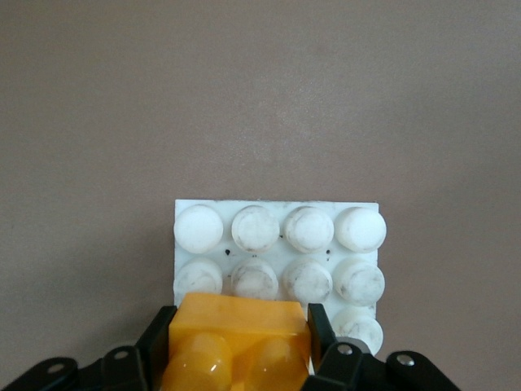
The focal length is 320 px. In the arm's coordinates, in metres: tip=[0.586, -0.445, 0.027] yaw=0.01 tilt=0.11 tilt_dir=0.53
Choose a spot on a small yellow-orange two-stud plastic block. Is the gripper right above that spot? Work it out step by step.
Small yellow-orange two-stud plastic block: pixel (230, 344)
Going straight down, the gripper lands at: (243, 318)
Gap right in the picture ~ -0.006 m
Gap up in the picture ~ 0.000 m
Picture right, in the arm's axes = (cos(yaw), sin(yaw)) = (cos(0.01), sin(0.01)) = (1.000, 0.010)
Picture up, in the arm's axes = (-sin(yaw), cos(yaw)) = (-0.010, 1.000)
Move = gap right * picture right + gap up * picture up = -0.006 * (1.000, 0.010) + 0.000 * (-0.010, 1.000) = (-0.006, 0.000) m
Target = tip + move = (0.586, -0.445) + (-0.006, 0.000) = (0.580, -0.445) m
Length of the move = sqrt((-0.006)**2 + 0.000**2) = 0.006 m
Lined up (within 0.02 m)? 0.006 < 0.02, so yes
